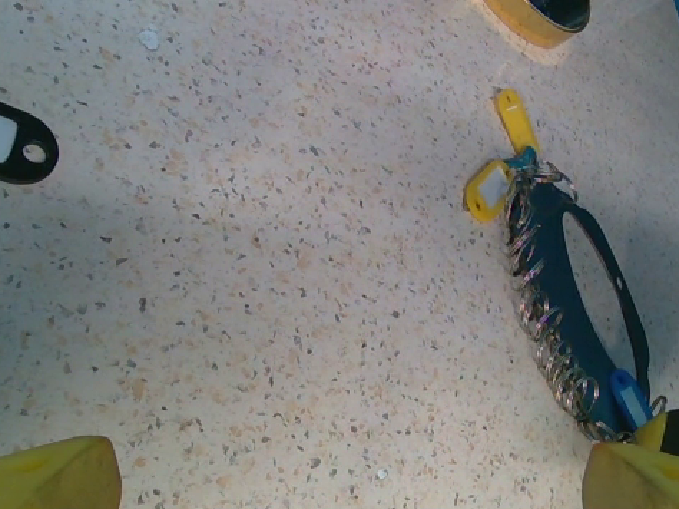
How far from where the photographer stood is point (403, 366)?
8.78 inches

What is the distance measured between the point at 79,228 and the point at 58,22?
0.224 feet

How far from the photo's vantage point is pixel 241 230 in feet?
0.640

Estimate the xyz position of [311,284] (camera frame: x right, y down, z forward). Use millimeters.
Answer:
(-10, 11, 207)

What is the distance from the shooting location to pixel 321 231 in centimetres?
21.7

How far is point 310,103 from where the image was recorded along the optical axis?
234mm

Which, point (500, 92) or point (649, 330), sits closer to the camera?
point (500, 92)

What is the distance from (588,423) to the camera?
0.945 feet

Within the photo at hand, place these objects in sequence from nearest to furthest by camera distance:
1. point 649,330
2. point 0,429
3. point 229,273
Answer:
point 0,429
point 229,273
point 649,330

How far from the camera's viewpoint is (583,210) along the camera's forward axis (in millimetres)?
360

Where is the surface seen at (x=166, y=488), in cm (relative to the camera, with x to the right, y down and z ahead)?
(-4.8, 6.5, 15.4)

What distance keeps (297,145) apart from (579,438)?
20.8 centimetres

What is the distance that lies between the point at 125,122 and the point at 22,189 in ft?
0.132

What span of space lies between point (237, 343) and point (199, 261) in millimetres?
29

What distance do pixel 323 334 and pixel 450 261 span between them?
0.086 m

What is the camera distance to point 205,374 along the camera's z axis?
0.171 meters

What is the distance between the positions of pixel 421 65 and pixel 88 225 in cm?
19.9

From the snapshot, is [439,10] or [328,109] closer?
[328,109]

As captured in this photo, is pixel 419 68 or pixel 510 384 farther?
pixel 419 68

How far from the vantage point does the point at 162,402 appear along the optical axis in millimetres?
161

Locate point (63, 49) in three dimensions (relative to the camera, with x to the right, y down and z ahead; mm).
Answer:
(-86, -64, 174)

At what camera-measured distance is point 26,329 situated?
144 mm

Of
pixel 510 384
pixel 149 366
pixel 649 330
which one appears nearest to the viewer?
pixel 149 366
